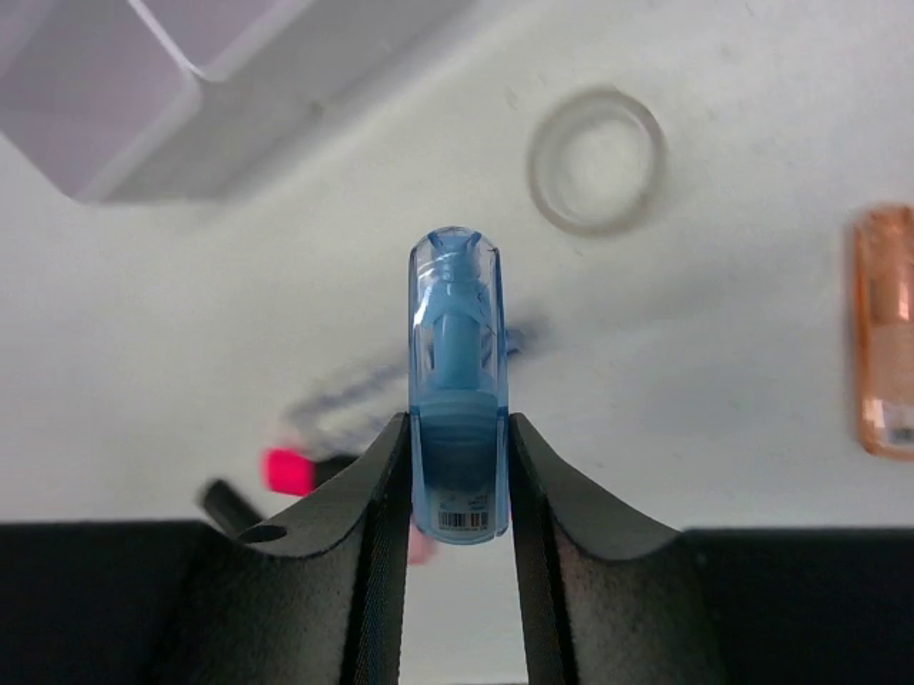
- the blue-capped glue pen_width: 0.9 inches
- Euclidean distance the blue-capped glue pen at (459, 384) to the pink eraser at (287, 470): 8.1 inches
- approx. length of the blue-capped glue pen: 3.1 inches
